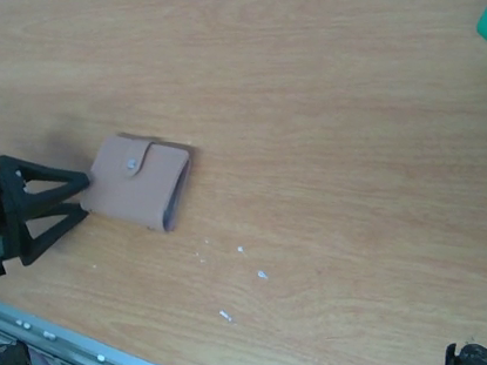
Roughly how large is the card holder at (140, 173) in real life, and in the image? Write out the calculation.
Physical size: about 8.0 cm
Edges: (125, 220), (148, 138)
Size in pixels = sqrt((148 - 125)^2 + (220 - 138)^2) = 85 px
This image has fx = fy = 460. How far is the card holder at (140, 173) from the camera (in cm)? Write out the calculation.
Distance from the camera = focal length * physical size / size in pixels = 460 * 8.0 / 85 = 43.3 cm
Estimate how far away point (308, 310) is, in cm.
34.7
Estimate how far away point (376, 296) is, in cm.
32.7
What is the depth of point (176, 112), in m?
0.451
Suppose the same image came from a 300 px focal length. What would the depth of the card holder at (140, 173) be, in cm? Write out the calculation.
Distance from the camera = focal length * physical size / size in pixels = 300 * 8.0 / 85 = 28.2 cm
